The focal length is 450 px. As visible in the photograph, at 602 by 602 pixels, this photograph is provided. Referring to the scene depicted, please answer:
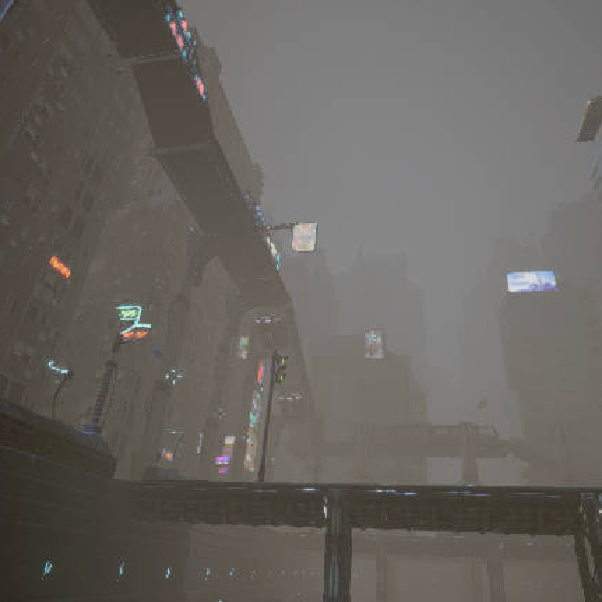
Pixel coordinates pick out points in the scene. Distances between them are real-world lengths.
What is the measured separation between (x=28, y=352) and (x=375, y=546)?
43397mm

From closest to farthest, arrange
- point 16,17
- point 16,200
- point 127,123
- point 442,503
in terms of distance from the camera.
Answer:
point 442,503, point 16,200, point 16,17, point 127,123

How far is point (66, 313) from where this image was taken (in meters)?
39.3

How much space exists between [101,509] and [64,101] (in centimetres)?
3265

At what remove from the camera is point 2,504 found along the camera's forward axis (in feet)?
61.3

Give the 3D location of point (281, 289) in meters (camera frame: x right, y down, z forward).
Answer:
(-2.21, -0.98, 56.23)

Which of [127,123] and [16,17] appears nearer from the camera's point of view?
[16,17]

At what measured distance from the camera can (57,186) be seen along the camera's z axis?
131 feet

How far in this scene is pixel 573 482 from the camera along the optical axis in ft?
194

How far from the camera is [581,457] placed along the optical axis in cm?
7360

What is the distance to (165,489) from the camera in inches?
1027

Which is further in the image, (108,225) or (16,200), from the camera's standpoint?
(108,225)

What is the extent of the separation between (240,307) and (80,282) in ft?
62.1

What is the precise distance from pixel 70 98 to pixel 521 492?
4695cm

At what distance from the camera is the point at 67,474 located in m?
22.2

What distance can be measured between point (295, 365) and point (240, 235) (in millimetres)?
23579

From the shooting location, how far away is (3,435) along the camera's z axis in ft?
65.7

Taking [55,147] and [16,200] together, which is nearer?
[16,200]

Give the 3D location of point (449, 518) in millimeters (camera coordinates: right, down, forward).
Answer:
(7905, 11647, 22011)

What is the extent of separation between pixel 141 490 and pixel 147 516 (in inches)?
62.0

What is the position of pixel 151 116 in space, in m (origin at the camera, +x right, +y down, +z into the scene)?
(-11.65, -14.22, 38.57)

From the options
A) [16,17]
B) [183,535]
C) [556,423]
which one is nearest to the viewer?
[183,535]

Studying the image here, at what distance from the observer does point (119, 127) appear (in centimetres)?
4703
